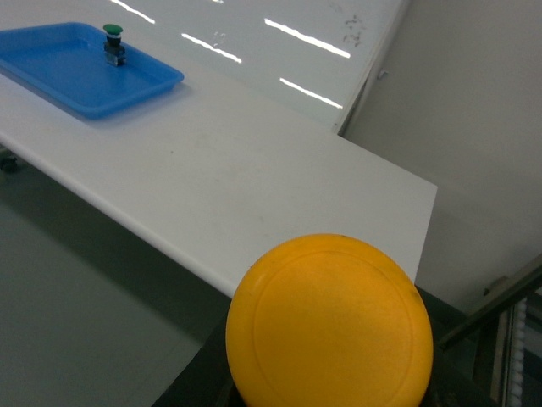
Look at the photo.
Is the point at (125, 108) less than 0.4 m from the camera? (Y/N) Answer: N
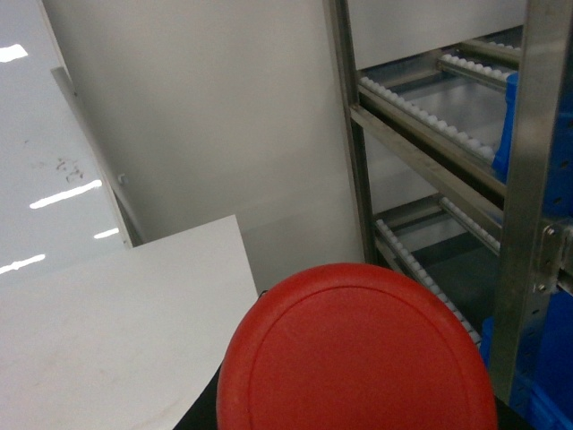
Is the point at (498, 175) less than 0.8 m from the camera? (Y/N) Answer: Y
